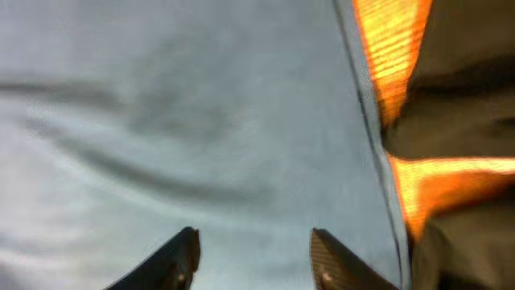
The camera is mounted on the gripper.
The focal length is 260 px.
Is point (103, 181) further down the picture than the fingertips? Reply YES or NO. NO.
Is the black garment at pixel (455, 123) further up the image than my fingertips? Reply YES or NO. YES.
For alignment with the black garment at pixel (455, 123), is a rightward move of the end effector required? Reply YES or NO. YES.
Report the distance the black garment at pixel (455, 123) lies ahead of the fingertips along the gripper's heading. Approximately 4.7 cm.
